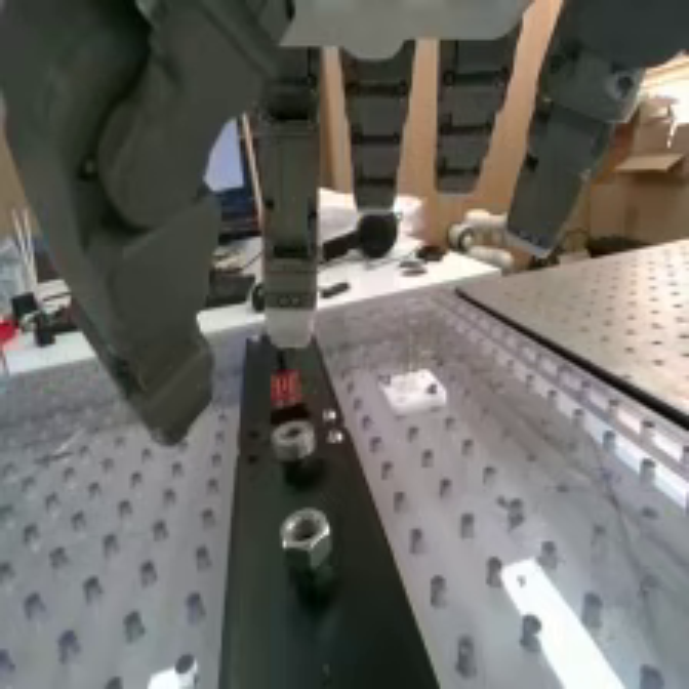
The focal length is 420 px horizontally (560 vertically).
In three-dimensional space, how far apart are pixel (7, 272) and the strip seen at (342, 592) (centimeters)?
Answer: 125.3 centimetres
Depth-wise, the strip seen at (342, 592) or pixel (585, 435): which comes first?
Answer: The strip seen at (342, 592)
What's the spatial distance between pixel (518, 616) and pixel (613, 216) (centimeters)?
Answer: 338.5 centimetres
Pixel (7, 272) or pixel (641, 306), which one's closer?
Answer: Pixel (641, 306)
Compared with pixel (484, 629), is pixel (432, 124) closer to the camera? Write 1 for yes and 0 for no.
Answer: 0
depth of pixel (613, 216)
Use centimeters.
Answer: 292.9 centimetres
